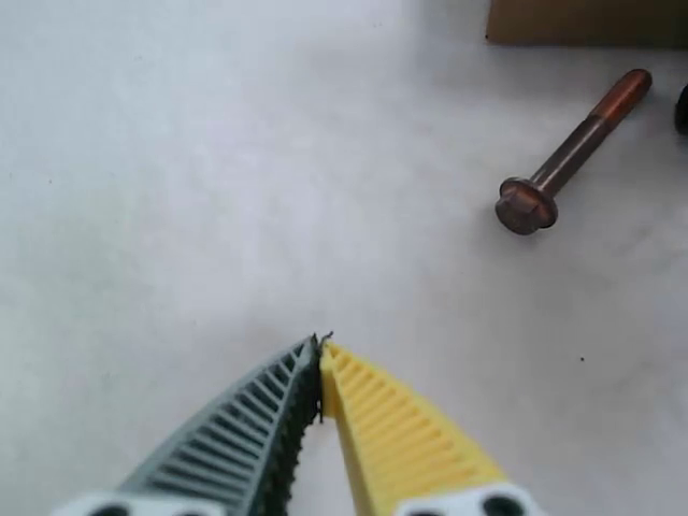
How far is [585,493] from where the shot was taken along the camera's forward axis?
136 mm

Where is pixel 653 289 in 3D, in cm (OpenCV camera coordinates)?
(9.5, 0.9, 15.0)

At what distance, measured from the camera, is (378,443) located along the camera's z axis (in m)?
0.093

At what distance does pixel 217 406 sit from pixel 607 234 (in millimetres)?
131

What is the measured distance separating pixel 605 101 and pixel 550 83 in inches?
0.93

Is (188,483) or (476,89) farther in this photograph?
(476,89)

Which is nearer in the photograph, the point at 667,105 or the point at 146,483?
the point at 146,483

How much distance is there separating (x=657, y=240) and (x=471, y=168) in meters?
0.063

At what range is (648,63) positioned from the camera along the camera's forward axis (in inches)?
6.93

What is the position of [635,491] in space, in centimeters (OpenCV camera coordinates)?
(8.1, 6.5, 13.4)

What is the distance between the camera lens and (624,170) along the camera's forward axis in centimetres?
16.5

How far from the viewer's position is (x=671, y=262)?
0.499ft

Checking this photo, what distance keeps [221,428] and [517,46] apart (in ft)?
0.567

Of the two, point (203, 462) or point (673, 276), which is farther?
point (673, 276)

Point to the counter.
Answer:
(162, 161)

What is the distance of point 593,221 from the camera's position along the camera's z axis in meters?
0.160

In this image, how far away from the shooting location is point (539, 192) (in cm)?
14.0

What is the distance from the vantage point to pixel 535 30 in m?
0.179
